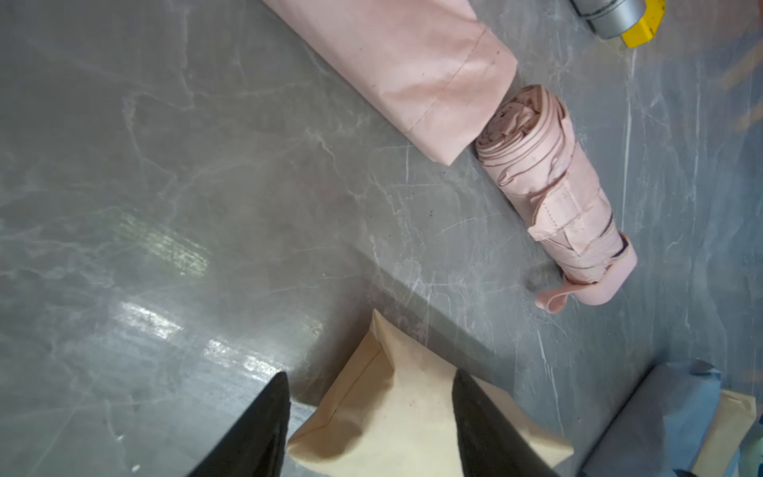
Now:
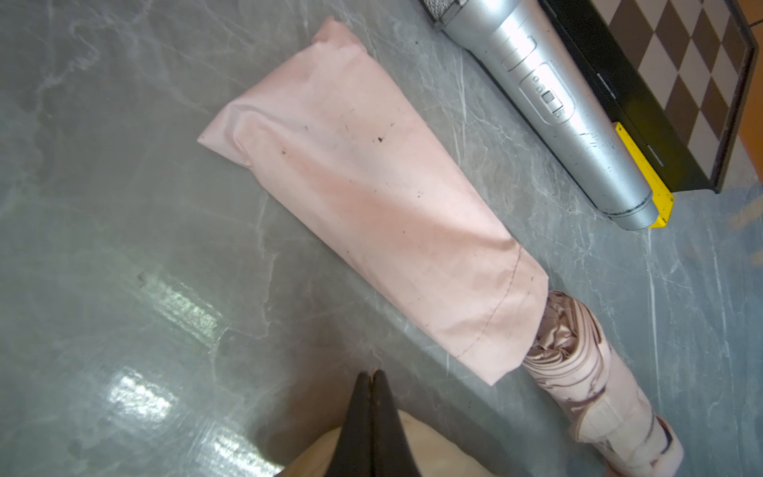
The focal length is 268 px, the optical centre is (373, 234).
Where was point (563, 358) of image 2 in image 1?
[523, 135]
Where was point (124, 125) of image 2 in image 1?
out of view
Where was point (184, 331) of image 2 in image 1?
[87, 88]
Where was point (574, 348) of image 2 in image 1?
[535, 124]
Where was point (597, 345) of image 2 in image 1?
[561, 120]
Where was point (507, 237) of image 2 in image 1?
[473, 17]
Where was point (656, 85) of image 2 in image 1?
out of view
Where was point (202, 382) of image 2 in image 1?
[123, 151]
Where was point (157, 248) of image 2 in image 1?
out of view
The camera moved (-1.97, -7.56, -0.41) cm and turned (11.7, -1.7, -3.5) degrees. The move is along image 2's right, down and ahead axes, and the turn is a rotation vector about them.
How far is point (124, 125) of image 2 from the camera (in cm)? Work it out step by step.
Same point in image 1: out of view, so can't triangulate
Estimated depth ≈ 11.2 cm
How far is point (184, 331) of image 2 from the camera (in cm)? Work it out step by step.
Same point in image 1: (87, 88)
Lens distortion: small, but non-square pixels can throw off triangulation
Estimated depth ≈ 11.6 cm
